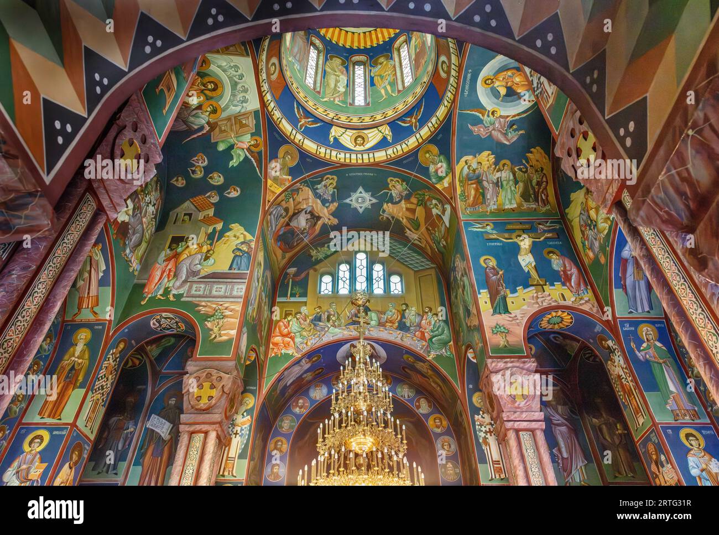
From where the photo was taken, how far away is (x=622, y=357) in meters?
9.58

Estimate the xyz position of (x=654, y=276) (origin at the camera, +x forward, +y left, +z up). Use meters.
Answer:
(5.55, -3.59, -0.11)

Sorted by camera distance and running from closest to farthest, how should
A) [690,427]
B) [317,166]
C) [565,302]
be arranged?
[690,427] < [565,302] < [317,166]

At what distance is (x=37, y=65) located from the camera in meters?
4.62

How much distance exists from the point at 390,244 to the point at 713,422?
9.12 metres

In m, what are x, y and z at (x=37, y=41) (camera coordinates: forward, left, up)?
(4.64, 3.27, 2.29)

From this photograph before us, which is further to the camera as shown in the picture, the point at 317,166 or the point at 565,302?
the point at 317,166

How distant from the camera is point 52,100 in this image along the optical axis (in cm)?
477

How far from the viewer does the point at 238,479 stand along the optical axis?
1078cm

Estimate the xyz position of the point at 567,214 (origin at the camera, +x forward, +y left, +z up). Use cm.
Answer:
(1112, -506, 129)

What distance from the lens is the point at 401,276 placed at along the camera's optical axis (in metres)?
14.6

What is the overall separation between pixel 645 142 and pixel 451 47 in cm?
707

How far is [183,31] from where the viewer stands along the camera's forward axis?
18.9 feet

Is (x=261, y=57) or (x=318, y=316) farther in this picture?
(x=318, y=316)

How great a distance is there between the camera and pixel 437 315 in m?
13.5

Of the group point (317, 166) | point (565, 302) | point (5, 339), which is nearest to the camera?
point (5, 339)

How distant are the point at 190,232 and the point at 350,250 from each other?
527 centimetres

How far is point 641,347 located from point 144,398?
1141 cm

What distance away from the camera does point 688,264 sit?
180 inches

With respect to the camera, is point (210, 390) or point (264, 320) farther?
point (264, 320)

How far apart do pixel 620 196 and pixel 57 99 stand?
6.60 m

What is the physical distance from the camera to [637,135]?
4.79 metres

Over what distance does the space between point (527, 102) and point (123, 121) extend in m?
8.40
